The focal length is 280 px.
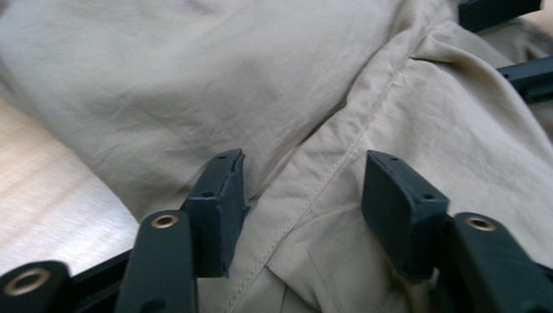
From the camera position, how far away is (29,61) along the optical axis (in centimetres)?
9.6

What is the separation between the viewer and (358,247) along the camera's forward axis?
9.1 cm

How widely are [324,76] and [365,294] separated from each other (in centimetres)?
8.6

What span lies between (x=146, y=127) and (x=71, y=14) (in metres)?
0.06

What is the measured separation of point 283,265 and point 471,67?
0.379 feet

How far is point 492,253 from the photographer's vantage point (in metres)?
0.06

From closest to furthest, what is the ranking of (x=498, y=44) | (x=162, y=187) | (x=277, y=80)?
(x=162, y=187) → (x=277, y=80) → (x=498, y=44)

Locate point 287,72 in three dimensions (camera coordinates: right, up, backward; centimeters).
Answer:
(0.4, 3.5, -11.6)

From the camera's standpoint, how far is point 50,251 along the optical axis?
95mm

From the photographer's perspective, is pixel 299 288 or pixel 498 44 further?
pixel 498 44

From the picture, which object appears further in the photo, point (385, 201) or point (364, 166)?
point (364, 166)

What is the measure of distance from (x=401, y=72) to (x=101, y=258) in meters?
0.14

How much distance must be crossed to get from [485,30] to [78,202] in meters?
0.23

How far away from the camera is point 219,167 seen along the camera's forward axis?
0.09m

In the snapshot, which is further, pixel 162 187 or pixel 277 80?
pixel 277 80

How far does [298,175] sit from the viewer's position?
0.10m

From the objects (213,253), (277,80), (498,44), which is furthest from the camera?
(498,44)

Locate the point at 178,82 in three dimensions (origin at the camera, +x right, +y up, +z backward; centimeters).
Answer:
(-3.5, 2.6, -10.0)

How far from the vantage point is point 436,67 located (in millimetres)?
127

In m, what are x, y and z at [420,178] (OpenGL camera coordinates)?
(0.040, -0.006, -0.078)

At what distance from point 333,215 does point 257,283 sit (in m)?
0.03

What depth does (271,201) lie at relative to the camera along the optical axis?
98mm

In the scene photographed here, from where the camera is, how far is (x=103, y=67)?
99 millimetres
